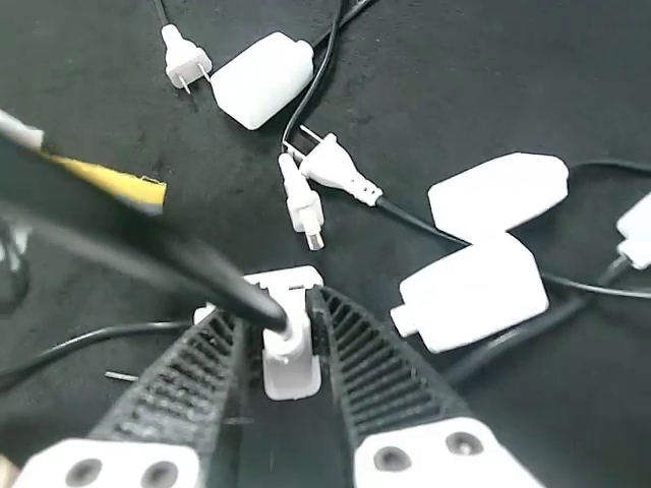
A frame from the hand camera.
The estimated distance from the white socket at <290, 370> to the spot at pixel <215, 192> is 13.3 cm.
The vector from the spot at pixel <141, 157> to the spot at pixel <614, 369> has a length of 23.9 cm.
The z-distance from the camera to the spot at pixel <614, 369> is 17.9 cm.
Comparing how far the white socket at <290, 370> and the spot at pixel <141, 157> are from the camera, the nearer is the white socket at <290, 370>.
The camera sees the spot at pixel <261, 69> at a depth of 23.0 cm.
Relative to the camera, the spot at pixel <215, 192> sits at a depth of 23.3 cm.
Measured from the camera, the spot at pixel <229, 50> is 26.5 cm away.
From where the picture was taken, the spot at pixel <358, 337> is about 11.0 cm away.
